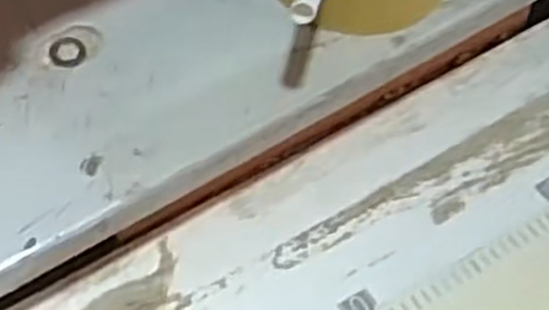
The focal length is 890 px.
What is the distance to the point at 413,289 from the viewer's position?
0.362 metres

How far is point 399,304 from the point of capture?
1.174ft

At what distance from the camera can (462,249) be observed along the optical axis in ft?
1.223

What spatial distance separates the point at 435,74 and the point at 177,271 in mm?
152

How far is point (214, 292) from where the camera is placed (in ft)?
1.156

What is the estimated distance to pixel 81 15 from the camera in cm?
35.0

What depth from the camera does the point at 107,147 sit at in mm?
319

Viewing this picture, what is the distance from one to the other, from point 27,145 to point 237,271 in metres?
0.099

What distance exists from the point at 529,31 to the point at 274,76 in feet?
0.507

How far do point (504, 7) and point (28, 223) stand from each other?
0.687 ft

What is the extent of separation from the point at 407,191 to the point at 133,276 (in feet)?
0.397

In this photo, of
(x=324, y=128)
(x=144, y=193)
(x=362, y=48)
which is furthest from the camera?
(x=324, y=128)

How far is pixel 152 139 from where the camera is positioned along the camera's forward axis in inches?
12.71

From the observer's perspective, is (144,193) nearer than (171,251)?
Yes

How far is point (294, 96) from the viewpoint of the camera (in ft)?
1.106

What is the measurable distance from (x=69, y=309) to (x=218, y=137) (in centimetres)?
9.1

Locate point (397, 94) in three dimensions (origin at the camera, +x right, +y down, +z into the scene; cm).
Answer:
(5.5, -2.8, 40.8)

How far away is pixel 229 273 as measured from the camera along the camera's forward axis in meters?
0.357

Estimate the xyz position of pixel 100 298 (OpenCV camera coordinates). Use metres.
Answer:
(-0.068, 0.056, 0.346)

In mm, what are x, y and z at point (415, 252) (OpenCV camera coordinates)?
(57, 39, 370)

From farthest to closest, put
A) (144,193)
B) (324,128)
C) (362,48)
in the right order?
(324,128) > (362,48) > (144,193)

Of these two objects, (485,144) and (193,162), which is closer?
(193,162)
